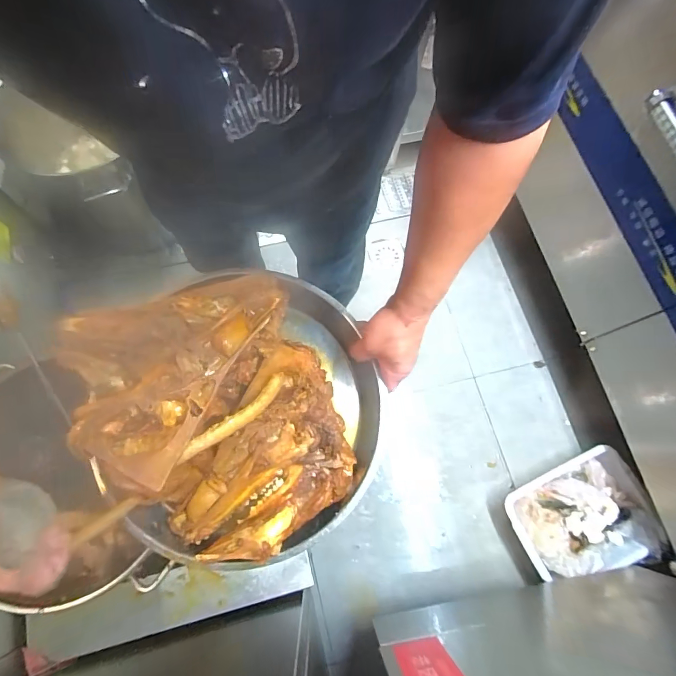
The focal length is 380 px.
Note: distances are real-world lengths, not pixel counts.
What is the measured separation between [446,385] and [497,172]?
0.89m

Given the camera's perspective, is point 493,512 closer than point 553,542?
No

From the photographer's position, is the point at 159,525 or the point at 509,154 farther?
the point at 159,525

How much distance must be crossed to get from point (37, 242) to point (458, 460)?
1310 millimetres

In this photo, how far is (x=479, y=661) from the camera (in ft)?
2.69

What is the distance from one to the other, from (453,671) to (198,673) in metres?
0.45

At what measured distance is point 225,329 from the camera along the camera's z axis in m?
0.42

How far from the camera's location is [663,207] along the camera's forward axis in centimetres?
77.0

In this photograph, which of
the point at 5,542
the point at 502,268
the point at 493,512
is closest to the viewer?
the point at 5,542

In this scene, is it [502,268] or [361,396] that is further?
[502,268]

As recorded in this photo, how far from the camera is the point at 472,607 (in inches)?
35.27

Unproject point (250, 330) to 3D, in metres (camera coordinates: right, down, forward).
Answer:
(-0.104, -0.008, 0.435)

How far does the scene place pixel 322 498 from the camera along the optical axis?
0.41 metres

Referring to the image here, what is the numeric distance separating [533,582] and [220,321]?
982 millimetres

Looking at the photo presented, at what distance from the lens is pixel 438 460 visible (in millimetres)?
1073

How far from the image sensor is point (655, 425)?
0.84 meters

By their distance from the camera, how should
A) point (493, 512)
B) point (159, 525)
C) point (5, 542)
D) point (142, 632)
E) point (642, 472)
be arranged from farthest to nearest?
point (493, 512) → point (642, 472) → point (142, 632) → point (159, 525) → point (5, 542)

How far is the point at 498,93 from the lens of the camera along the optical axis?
267 millimetres

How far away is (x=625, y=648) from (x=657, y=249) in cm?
77.9

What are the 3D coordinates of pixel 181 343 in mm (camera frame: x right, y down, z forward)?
(-168, 6, 393)

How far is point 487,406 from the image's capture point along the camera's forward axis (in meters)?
1.11

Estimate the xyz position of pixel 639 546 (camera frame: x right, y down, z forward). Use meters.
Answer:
(0.701, 0.487, 0.908)

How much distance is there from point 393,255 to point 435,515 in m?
0.81
